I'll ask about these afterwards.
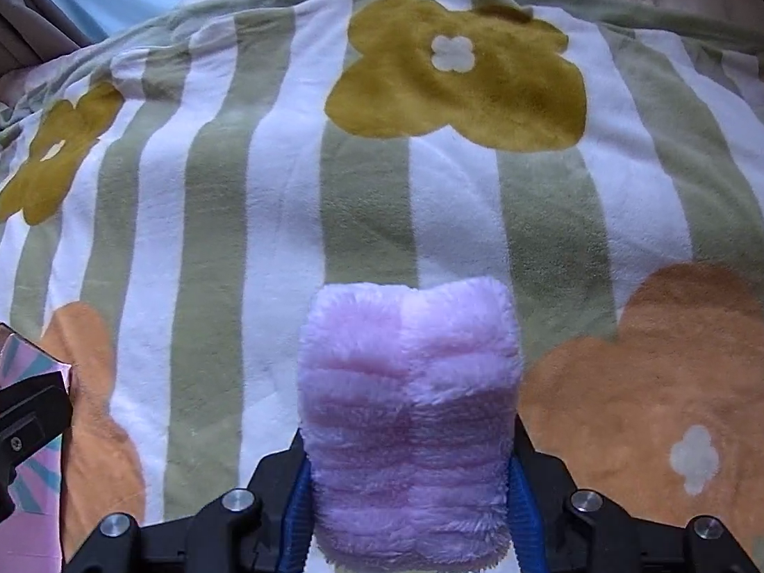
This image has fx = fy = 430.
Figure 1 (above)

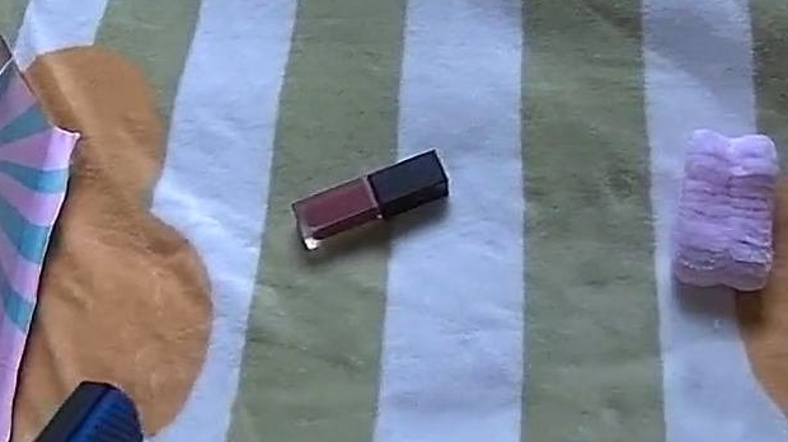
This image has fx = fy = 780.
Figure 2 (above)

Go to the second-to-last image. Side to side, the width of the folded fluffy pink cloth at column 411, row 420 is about 0.047 m.
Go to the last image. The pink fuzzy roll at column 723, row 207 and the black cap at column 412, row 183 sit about 0.162 m from each other.
